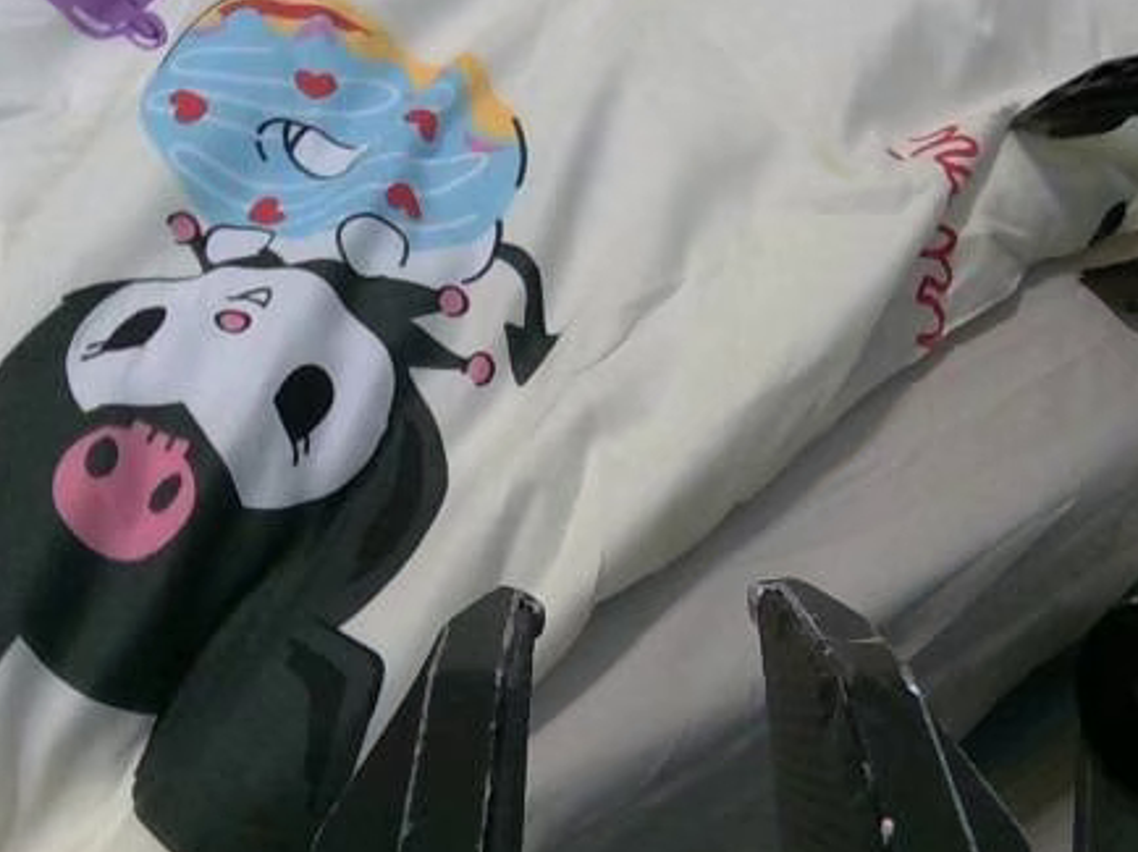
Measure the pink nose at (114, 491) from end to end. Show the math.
Actual span ≈ 3.6 cm
Endpoints: (53, 491), (195, 491)
Span in the image = 195 − 53 = 142 px
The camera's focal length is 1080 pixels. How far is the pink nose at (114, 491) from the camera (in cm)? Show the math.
Distance from the camera = focal length × actual span / span in the image = 1080 × 3.6 / 142 = 27.4 cm
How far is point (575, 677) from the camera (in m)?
0.320
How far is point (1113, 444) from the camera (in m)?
0.381
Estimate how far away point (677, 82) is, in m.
0.385
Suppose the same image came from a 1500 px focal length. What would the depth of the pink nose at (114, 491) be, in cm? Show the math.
Distance from the camera = focal length × actual span / span in the image = 1500 × 3.6 / 142 = 38.0 cm
